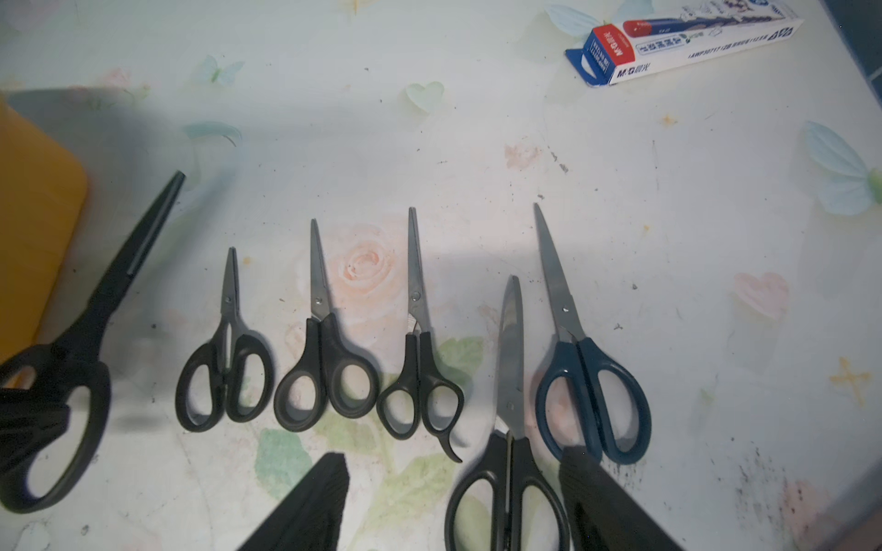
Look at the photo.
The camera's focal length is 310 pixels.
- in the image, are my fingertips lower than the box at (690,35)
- yes
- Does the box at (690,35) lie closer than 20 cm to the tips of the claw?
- no
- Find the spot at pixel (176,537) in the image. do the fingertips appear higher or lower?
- higher
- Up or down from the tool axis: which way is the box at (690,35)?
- up
